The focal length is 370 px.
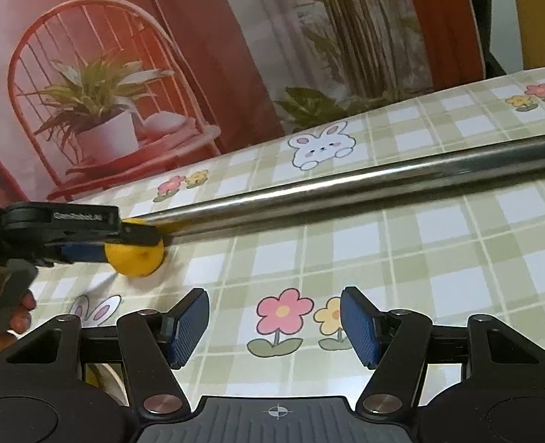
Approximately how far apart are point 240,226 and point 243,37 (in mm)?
366

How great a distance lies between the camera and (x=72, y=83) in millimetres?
598

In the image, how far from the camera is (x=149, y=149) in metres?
0.690

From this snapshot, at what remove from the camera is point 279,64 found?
1.887ft

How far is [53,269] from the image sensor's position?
16.47 inches

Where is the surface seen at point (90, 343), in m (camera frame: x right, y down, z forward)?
(-0.046, 0.031, 0.083)

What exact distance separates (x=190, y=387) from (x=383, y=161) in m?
0.249

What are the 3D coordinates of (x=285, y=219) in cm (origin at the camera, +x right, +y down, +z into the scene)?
(1.1, -0.2, 32.1)

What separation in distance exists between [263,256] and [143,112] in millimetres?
472

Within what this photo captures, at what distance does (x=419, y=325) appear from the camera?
3.43 inches

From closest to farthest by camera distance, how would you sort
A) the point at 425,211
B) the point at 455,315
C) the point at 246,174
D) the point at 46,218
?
the point at 455,315 < the point at 46,218 < the point at 425,211 < the point at 246,174

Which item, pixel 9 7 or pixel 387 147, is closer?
pixel 387 147

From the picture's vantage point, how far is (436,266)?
0.224 metres

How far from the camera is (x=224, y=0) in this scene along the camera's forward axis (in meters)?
0.508

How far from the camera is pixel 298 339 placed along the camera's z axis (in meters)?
0.227

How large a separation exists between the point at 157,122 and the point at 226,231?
0.405 m

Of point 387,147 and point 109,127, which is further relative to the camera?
point 109,127
